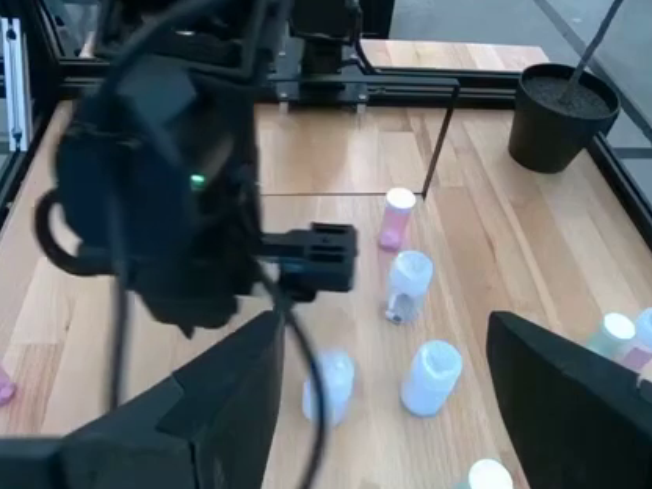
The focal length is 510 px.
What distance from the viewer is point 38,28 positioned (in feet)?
2.030

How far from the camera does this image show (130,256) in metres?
0.228

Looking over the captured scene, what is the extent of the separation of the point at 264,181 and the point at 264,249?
0.289 metres

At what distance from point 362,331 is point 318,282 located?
0.401ft

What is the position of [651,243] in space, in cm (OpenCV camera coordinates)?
(37.8, -0.1, 58.3)

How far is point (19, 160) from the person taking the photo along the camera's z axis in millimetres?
599

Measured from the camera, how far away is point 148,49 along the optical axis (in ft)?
0.730

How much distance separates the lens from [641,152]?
218.1cm

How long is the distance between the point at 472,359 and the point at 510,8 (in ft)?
9.939

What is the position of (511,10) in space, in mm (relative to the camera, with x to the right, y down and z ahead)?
(1062, -1338, 2897)

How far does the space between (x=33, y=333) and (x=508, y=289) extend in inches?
18.04

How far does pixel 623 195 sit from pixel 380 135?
316 millimetres

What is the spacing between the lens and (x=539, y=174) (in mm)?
658

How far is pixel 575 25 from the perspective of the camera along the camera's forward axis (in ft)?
9.306

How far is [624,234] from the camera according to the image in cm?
59.5

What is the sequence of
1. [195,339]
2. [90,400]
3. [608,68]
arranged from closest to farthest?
[90,400] < [195,339] < [608,68]

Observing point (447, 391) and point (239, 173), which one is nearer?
point (239, 173)

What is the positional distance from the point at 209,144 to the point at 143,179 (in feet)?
0.105

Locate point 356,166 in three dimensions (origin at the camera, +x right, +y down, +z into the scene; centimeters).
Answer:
(3.8, -9.7, 64.0)

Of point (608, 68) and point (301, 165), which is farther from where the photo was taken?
point (608, 68)

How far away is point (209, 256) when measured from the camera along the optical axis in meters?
0.268

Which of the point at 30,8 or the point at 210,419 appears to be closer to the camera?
the point at 210,419

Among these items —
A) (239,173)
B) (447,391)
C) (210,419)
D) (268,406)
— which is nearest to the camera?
(210,419)
